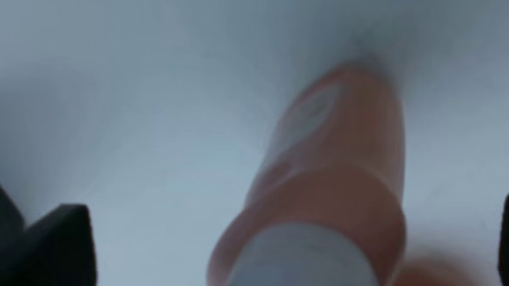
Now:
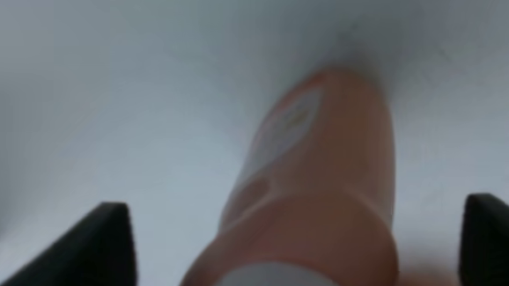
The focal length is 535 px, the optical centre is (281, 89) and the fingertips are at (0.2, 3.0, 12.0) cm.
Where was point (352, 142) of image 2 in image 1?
[364, 129]
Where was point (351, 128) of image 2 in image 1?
[363, 118]
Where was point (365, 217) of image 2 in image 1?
[373, 189]
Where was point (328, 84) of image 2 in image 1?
[344, 80]
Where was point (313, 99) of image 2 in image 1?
[330, 93]
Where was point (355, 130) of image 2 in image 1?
[366, 119]
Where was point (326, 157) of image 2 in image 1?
[339, 141]
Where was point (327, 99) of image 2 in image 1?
[343, 92]
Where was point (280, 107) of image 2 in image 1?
[299, 102]
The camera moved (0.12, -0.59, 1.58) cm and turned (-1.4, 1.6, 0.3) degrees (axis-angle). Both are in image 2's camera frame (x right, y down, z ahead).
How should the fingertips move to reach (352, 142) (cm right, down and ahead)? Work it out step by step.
Same point in image 1: (364, 129)
Lens distortion: small
With the camera's turn undone = (364, 129) rotated by (1.4, -1.6, -0.3) degrees = (349, 115)
Disparity in y = 115 - 142 = -27 px
Pixels from centre = 115 - 89 = 26 px
Depth = (focal length · move down - pixels from centre · move ahead) / disparity = (535 · (-0.59) - 26 · 1.58) / (-27) = (-315.65 - 41.08) / (-27) = -356.73 / (-27) = 13.2 cm
Right of the camera = (x - centre x) · depth / focal length = (352 - 281) · 13.2 / 535 = 1.8 cm
Down from the camera = (y - centre y) · depth / focal length = (142 - 89) · 13.2 / 535 = 1.3 cm
From the fingertips = (right, down, depth) - fingertips = (1.8, 1.3, 13.2) - (0.2, 3.0, 12.0) = (1.6, -1.7, 1.2) cm
Would closing now pinch that exact spot? no
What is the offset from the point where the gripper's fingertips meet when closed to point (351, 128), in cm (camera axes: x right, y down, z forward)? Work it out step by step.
Same point in image 1: (363, 118)
Lens distortion: small
With the camera's turn undone = (363, 118) rotated by (1.4, -1.6, -0.3) degrees = (348, 104)
Disparity in y = 104 - 128 = -24 px
Pixels from centre = 104 - 89 = 15 px
Depth = (focal length · move down - pixels from centre · move ahead) / disparity = (535 · (-0.59) - 15 · 1.58) / (-24) = (-315.65 - 23.7) / (-24) = -339.35 / (-24) = 14.1 cm
Right of the camera = (x - centre x) · depth / focal length = (351 - 281) · 14.1 / 535 = 1.8 cm
Down from the camera = (y - centre y) · depth / focal length = (128 - 89) · 14.1 / 535 = 1.0 cm
From the fingertips = (right, down, depth) - fingertips = (1.8, 1.0, 14.1) - (0.2, 3.0, 12.0) = (1.6, -2.0, 2.1) cm
Would closing now pinch that exact spot? no
